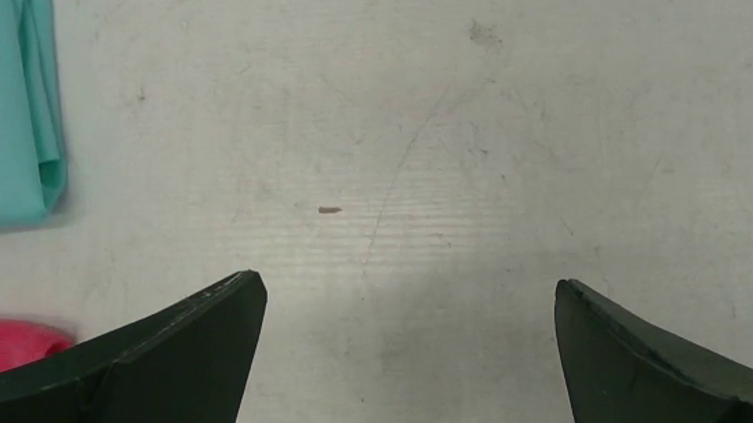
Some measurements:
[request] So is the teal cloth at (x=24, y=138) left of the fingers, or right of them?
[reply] left
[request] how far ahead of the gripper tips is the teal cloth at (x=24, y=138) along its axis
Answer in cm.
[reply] 12.7 centimetres
